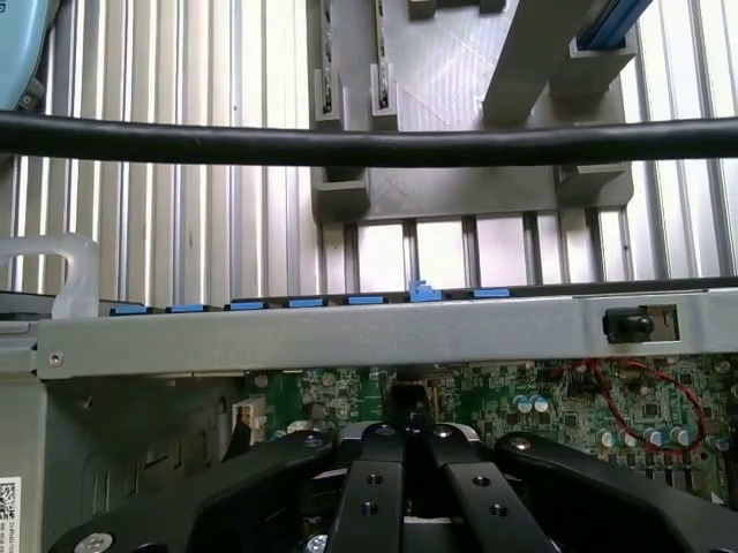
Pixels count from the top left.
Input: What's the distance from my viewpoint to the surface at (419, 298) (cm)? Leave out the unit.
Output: 15.6
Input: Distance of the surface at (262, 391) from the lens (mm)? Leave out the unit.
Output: 281
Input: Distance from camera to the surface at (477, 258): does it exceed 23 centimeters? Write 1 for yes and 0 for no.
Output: 1
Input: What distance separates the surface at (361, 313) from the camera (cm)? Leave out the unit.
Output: 12.6
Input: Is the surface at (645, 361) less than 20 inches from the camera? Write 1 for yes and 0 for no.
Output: 1
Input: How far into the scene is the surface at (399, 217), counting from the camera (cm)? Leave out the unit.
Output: 30.2
